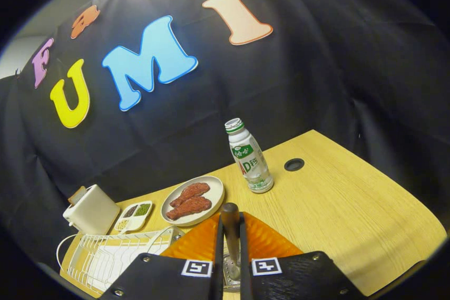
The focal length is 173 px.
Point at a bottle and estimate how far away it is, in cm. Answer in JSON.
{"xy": [249, 155], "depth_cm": 32.9}
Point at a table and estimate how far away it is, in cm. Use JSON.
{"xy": [354, 213], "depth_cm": 20.9}
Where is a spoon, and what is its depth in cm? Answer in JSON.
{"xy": [230, 236], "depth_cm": 11.9}
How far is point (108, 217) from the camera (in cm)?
45.3
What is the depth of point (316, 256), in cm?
6.2
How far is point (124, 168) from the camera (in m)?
0.598
